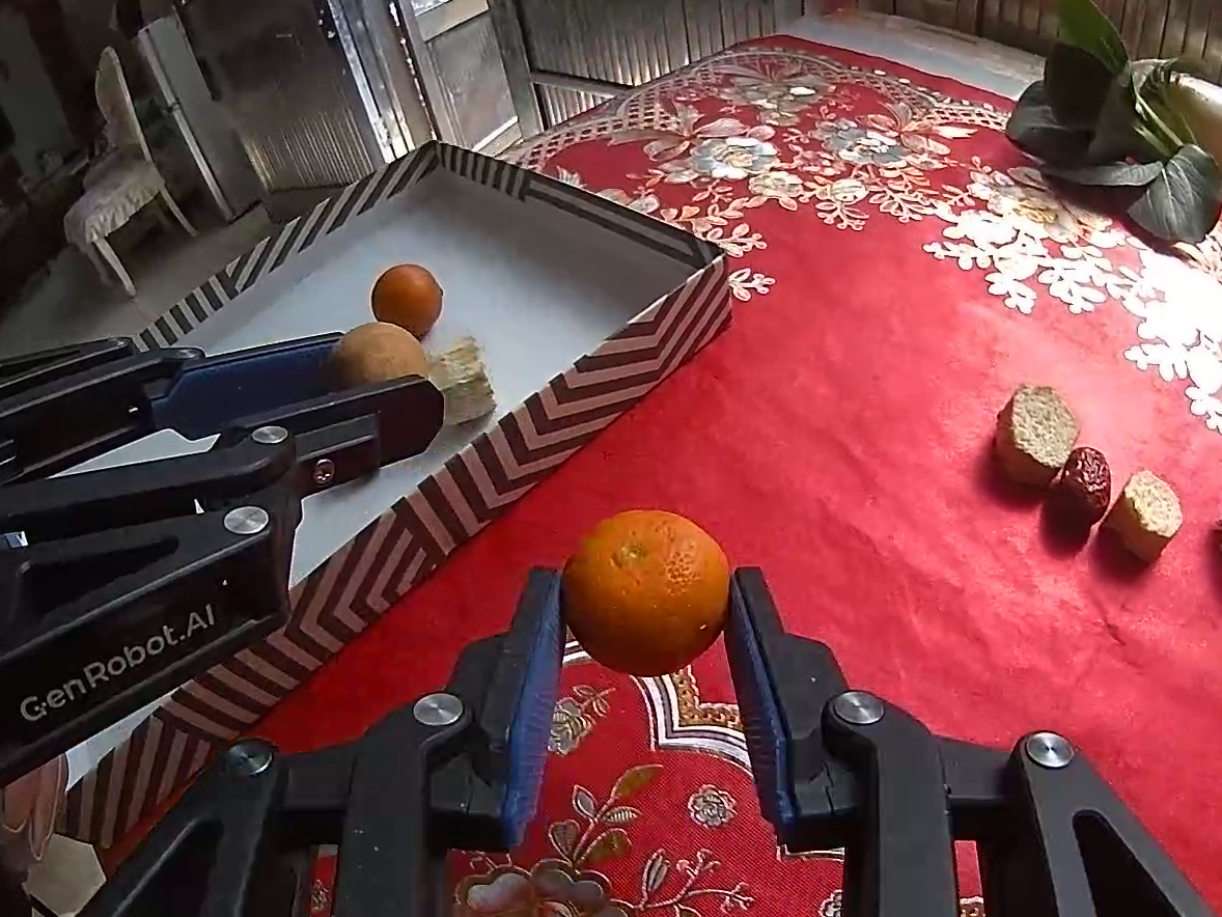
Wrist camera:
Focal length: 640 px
the small orange at pixel column 647, row 580 grip opening - 3.0 centimeters
direct distance the small orange at pixel column 647, row 580–the small tan round fruit at pixel column 377, row 351 - 8.3 centimeters
